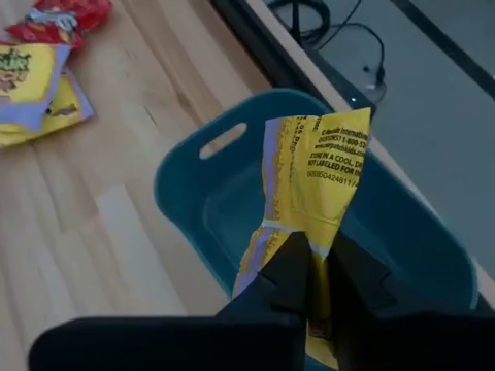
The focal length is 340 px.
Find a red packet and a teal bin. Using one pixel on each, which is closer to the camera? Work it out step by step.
Red packet: at (56, 24), depth ≈ 27.2 cm
Teal bin: at (208, 190), depth ≈ 21.0 cm
Compare the depths: 21.0 < 27.2
Closer: teal bin
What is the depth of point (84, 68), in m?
0.275
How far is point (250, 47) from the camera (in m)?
0.275
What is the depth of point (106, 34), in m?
0.289
